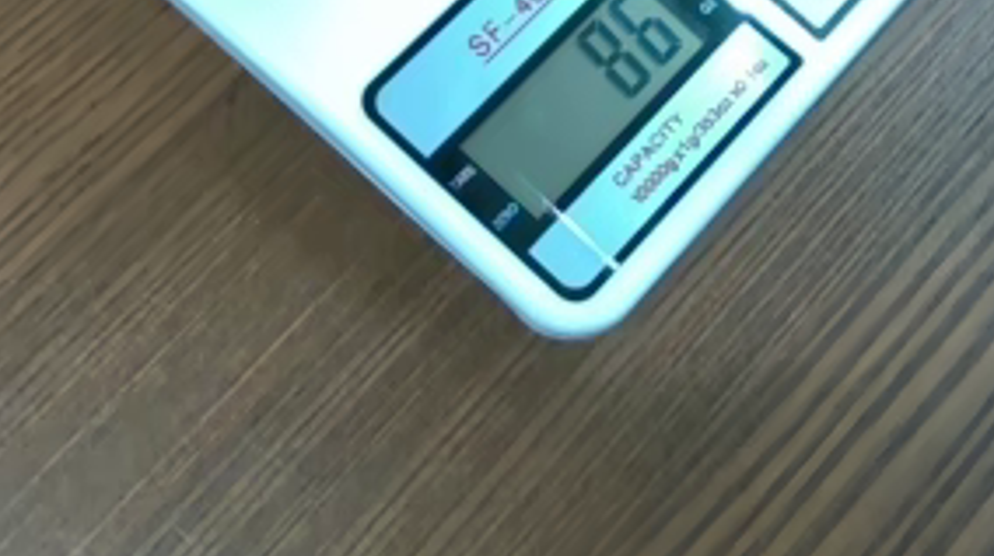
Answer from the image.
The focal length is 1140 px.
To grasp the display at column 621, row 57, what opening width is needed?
about 0.8 inches
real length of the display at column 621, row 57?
about 1.9 inches
